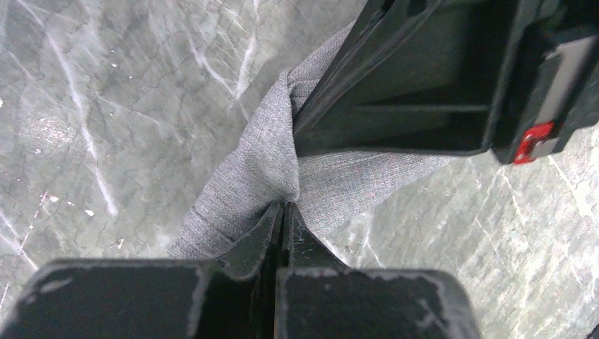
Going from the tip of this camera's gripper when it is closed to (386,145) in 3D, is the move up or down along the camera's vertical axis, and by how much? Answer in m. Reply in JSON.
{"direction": "up", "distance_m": 0.029}

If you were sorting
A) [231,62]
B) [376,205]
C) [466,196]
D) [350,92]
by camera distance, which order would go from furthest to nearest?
[466,196] → [376,205] → [231,62] → [350,92]

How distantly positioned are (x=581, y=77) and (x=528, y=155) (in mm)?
30

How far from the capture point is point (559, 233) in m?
0.228

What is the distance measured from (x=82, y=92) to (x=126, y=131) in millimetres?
23

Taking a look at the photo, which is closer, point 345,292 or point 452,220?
point 345,292

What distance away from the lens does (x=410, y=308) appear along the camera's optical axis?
0.102 feet

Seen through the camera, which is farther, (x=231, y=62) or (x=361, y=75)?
(x=231, y=62)

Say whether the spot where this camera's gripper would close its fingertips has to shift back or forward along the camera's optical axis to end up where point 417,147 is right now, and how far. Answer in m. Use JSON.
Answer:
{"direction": "back", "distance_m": 0.025}

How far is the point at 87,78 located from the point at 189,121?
46mm

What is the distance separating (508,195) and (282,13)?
0.188 metres

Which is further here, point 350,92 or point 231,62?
point 231,62

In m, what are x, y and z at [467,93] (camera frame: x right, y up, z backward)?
(0.059, 0.027, -0.105)

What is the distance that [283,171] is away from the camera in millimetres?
142

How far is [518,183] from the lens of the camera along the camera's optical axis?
0.206 metres

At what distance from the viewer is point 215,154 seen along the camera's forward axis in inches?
6.04

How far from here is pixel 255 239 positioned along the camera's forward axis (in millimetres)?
95

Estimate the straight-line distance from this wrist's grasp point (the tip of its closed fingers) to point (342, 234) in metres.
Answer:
0.051

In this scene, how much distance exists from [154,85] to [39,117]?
5.0 centimetres

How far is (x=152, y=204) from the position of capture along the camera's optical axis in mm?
152

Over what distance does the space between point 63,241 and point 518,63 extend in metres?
0.197

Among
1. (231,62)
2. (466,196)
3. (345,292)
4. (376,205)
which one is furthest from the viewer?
(466,196)

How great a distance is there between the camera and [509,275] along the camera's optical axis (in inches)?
8.90

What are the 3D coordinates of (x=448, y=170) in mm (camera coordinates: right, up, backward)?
(93, 1, -190)

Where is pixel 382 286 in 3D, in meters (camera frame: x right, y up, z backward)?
(0.009, -0.012, -0.032)

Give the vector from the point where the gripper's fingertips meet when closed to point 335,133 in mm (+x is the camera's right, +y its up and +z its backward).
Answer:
(22, 33, 22)

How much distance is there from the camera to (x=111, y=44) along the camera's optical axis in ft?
0.432
